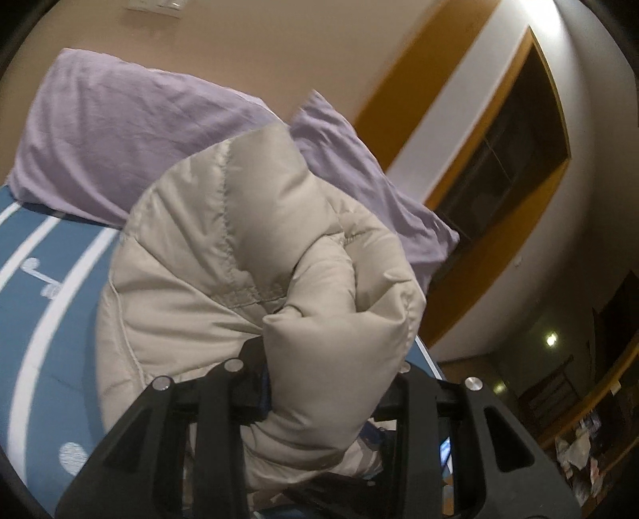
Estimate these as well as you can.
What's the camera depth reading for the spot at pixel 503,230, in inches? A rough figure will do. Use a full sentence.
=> In this image, the depth of the spot at pixel 503,230 is roughly 50 inches.
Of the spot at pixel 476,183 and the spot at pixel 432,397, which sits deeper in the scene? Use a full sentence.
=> Of the spot at pixel 476,183 and the spot at pixel 432,397, the more distant from the viewpoint is the spot at pixel 476,183.
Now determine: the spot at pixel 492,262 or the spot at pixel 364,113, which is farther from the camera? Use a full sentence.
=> Checking the spot at pixel 492,262 against the spot at pixel 364,113, the farther from the camera turns out to be the spot at pixel 492,262.
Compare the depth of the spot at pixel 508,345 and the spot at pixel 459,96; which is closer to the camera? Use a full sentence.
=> Of the spot at pixel 508,345 and the spot at pixel 459,96, the lower depth value goes to the spot at pixel 459,96.
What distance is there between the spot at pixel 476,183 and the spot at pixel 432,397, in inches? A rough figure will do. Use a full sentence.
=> The spot at pixel 432,397 lies at a distance from the spot at pixel 476,183 of about 58 inches.
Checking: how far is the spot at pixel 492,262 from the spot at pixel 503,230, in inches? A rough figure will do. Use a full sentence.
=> A straight line from the spot at pixel 492,262 to the spot at pixel 503,230 would be 9 inches long.
